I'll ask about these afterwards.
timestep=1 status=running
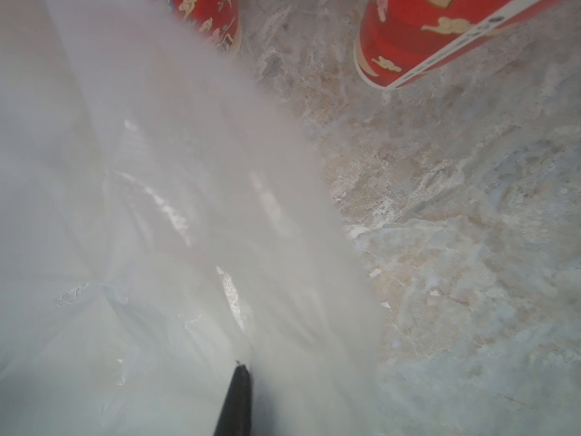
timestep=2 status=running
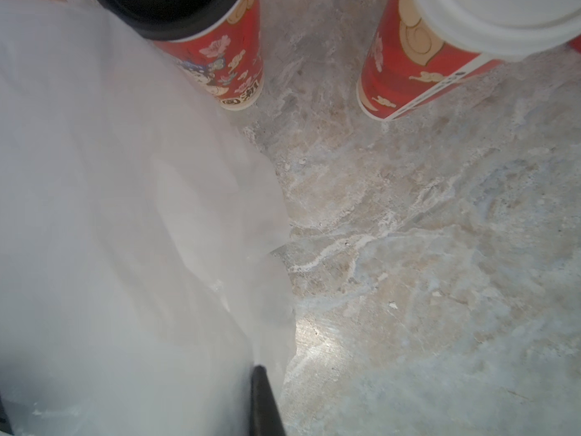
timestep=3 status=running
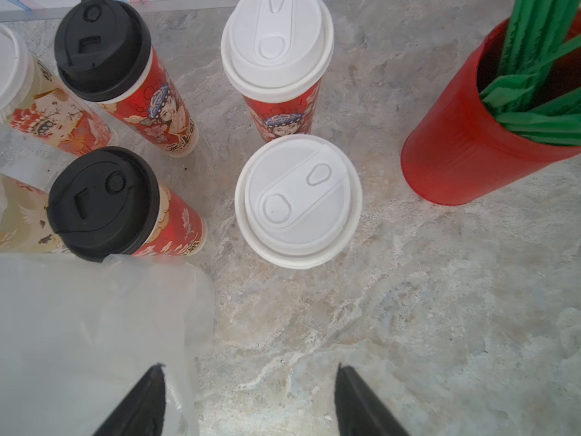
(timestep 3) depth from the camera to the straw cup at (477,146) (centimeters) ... 24.6
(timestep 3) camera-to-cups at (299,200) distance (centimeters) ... 19.1
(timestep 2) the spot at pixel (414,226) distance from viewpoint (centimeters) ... 30.1
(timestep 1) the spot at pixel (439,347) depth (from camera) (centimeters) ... 27.8
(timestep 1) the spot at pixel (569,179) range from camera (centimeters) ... 25.7
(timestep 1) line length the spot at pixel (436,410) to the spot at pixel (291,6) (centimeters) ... 37.0
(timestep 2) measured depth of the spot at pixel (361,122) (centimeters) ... 29.6
